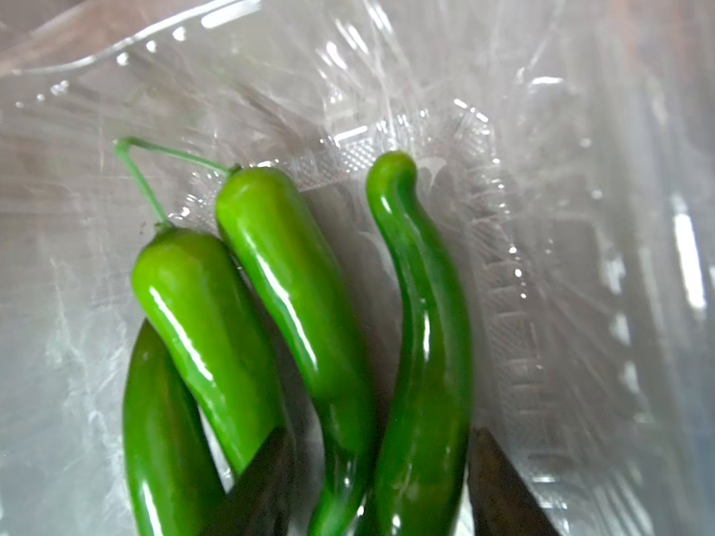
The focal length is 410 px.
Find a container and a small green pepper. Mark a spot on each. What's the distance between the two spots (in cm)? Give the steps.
Container: pixel (659, 59), depth ≈ 9.3 cm
Small green pepper: pixel (174, 483), depth ≈ 9.6 cm
Offset in the image plane ≈ 14.5 cm
Depth offset = 9.6 - 9.3 = 0.3 cm
Straight-line distance = sqrt(offset in the image plane^2 + depth offset^2) = sqrt(14.5^2 + 0.3^2) = 14.5 cm
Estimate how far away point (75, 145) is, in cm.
14.1
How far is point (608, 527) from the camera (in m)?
0.099
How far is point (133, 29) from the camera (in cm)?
13.3
